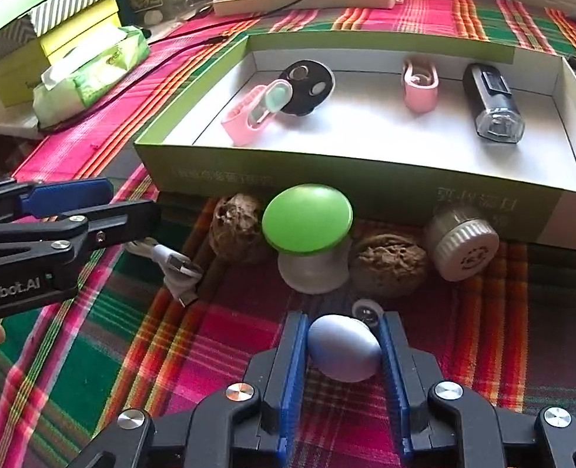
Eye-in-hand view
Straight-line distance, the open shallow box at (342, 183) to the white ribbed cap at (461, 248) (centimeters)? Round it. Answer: about 6 centimeters
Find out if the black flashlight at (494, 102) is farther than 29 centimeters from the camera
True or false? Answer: false
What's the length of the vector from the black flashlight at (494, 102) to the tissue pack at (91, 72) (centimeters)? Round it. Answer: about 36 centimeters
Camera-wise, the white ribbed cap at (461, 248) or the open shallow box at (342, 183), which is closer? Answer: the white ribbed cap
